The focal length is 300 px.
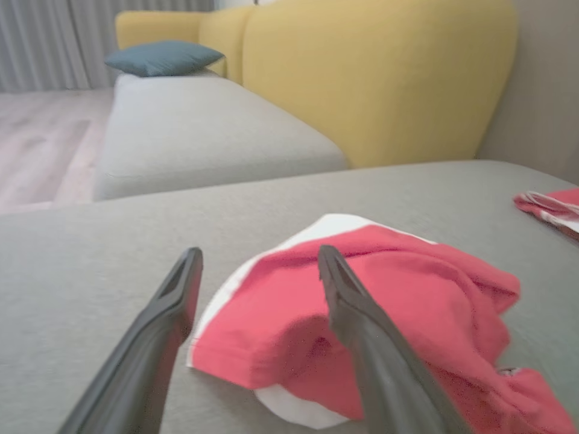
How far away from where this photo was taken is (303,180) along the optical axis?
453 millimetres

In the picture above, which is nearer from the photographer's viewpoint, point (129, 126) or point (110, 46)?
point (129, 126)

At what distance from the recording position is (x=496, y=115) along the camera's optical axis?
74.7 centimetres

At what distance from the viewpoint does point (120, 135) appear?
65.0 centimetres

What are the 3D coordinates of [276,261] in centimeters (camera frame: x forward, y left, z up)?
(20.7, 0.9, -3.2)

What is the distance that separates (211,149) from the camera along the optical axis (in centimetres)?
60.6

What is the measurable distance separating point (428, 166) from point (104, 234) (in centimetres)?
53.6

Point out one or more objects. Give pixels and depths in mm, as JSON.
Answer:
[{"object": "garment", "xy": [416, 307], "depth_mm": 140}]

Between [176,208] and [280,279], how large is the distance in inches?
8.30

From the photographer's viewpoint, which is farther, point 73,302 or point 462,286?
point 73,302

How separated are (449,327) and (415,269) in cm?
3.9

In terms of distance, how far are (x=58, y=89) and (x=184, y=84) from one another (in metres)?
2.687

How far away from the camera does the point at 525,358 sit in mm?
220

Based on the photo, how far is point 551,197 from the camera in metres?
0.401

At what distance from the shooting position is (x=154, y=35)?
7.469ft

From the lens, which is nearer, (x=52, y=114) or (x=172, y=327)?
(x=172, y=327)

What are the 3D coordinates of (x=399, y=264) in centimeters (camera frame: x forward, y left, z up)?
(16.7, -6.0, -2.6)

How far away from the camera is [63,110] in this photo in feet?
7.061
